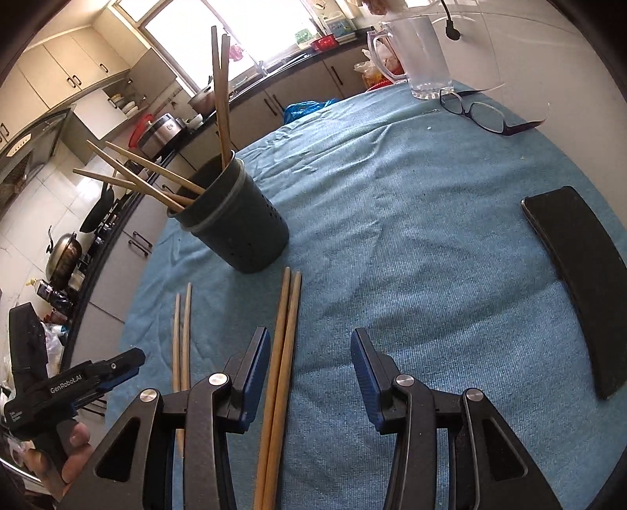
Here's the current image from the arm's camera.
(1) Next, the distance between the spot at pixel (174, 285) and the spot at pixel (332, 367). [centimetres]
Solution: approx. 27.3 centimetres
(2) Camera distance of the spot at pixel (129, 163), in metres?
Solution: approx. 1.316 metres
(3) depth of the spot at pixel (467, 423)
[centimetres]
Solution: approx. 5.2 centimetres
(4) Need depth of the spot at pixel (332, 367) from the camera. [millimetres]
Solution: approx. 151 millimetres
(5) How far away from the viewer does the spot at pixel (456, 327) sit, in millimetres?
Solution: approx. 124 millimetres
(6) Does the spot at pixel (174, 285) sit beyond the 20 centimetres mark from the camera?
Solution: yep
